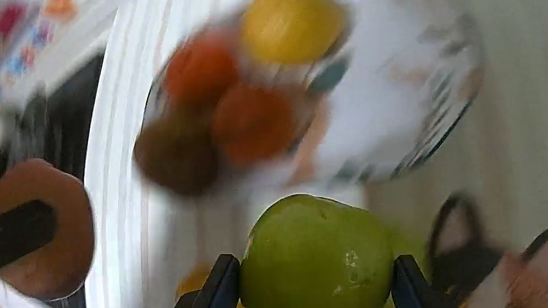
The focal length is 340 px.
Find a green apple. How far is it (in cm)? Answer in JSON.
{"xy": [318, 258], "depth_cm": 9.8}
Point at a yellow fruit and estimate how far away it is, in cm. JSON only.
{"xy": [290, 25], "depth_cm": 18.4}
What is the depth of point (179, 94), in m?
0.23
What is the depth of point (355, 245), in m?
0.10
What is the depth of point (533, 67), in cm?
17.3
